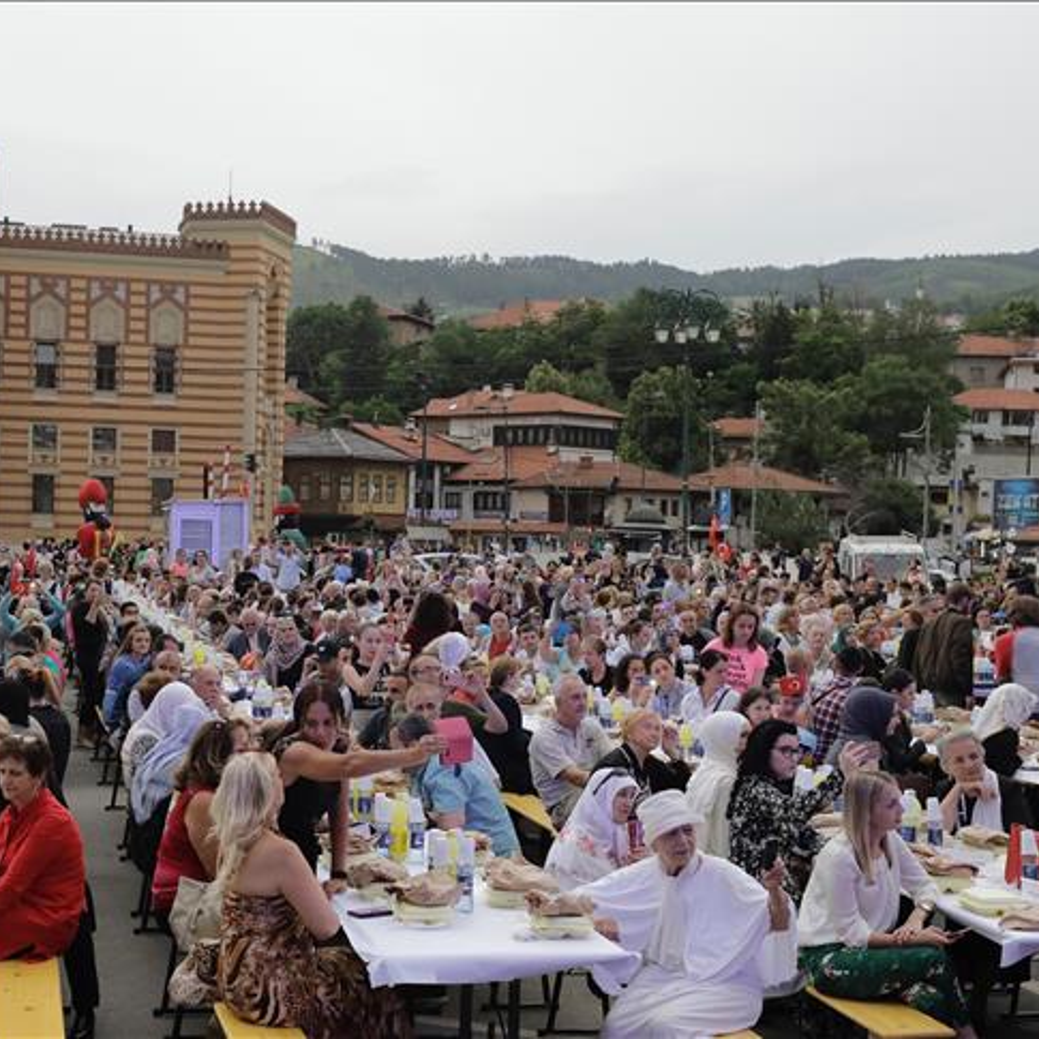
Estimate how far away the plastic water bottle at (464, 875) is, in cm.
758.4
